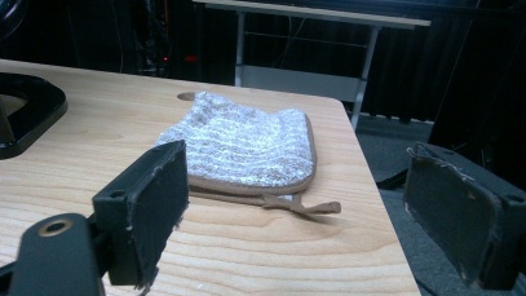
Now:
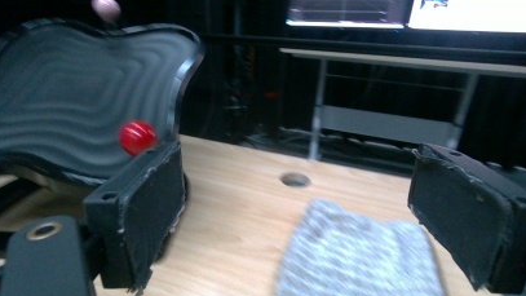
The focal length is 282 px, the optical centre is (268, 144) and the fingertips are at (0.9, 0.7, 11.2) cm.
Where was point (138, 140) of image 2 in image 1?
out of view
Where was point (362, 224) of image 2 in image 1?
[248, 111]
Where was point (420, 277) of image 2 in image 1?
[292, 136]
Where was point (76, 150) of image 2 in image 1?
out of view
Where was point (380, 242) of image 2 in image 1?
[264, 125]
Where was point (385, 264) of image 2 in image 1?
[265, 138]
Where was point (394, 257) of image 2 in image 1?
[274, 134]
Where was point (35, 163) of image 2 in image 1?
out of view
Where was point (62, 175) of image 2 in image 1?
out of view
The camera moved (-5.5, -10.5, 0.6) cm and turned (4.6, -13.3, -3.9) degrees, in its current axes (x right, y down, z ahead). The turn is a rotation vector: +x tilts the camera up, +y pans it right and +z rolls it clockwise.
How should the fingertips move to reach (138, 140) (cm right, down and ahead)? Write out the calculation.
Match in image 1: out of view, so can't triangulate
Estimated depth ~ 24.5 cm
Right of the camera = (x - centre x) * depth / focal length = (138 - 268) * 24.5 / 282 = -11.3 cm
Down from the camera = (y - centre y) * depth / focal length = (140 - 144) * 24.5 / 282 = -0.3 cm
From the fingertips = (right, down, depth) - fingertips = (-11.3, -0.3, 24.5) - (0.9, 0.7, 11.2) = (-12.2, -1.0, 13.3) cm
Between the fingers? no
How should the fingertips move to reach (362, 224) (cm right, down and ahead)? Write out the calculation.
Match in image 1: (248, 111)
Lens distortion: small
Corrected for the turn = (248, 111) rotated by (-4.6, 13.3, 3.9) degrees = (315, 135)
Disparity in y = 135 - 224 = -89 px
Pixels from centre = 135 - 144 = -9 px
Depth = (focal length * move down - pixels from centre * move ahead) / disparity = (282 * (-10.5) - (-9) * 0.6) / (-89) = (-2961 - (-5.4)) / (-89) = -2955.6 / (-89) = 33.2 cm
Right of the camera = (x - centre x) * depth / focal length = (362 - 268) * 33.2 / 282 = 11.1 cm
Down from the camera = (y - centre y) * depth / focal length = (224 - 144) * 33.2 / 282 = 9.4 cm
From the fingertips = (right, down, depth) - fingertips = (11.1, 9.4, 33.2) - (0.9, 0.7, 11.2) = (10.2, 8.7, 22.0) cm
Between the fingers? no
